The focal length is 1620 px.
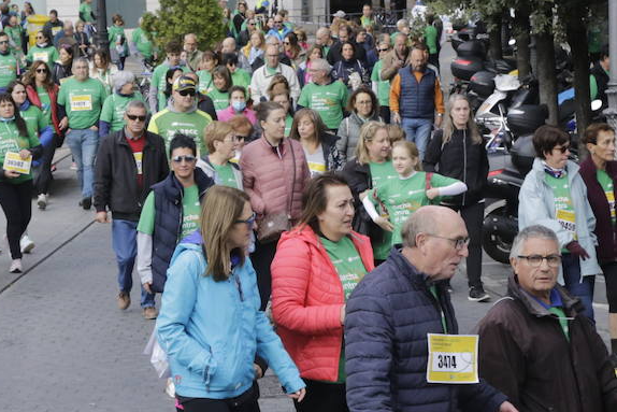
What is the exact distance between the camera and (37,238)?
619 inches

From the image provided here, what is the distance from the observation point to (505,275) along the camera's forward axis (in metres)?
13.5

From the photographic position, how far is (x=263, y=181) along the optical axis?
10880 mm

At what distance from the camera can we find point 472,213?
12090mm

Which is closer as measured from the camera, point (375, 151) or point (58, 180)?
point (375, 151)

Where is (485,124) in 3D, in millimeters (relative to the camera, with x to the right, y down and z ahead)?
(2292, -1062, 21072)

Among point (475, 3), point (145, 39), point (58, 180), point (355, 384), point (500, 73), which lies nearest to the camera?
point (355, 384)

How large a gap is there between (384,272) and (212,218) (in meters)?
0.96

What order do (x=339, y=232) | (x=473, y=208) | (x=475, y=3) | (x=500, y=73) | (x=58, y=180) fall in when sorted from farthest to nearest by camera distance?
(x=500, y=73) > (x=58, y=180) > (x=475, y=3) > (x=473, y=208) > (x=339, y=232)

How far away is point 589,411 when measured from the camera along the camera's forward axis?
17.6 ft

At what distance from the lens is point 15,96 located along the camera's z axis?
47.6ft

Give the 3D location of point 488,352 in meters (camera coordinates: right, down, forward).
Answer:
(0.59, 0.48, 5.36)

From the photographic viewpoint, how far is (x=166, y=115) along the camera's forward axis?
43.0 ft

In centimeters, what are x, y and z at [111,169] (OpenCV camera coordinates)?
(-147, -27, 1203)

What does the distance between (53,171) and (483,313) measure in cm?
835

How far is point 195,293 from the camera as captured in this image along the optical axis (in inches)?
242

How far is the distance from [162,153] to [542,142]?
12.2 feet

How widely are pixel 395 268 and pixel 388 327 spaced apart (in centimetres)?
21

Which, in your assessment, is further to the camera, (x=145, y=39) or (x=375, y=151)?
(x=145, y=39)

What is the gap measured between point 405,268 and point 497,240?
25.7 ft

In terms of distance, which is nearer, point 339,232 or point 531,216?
point 339,232

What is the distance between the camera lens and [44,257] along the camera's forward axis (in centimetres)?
1468

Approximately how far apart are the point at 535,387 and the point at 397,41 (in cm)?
1885
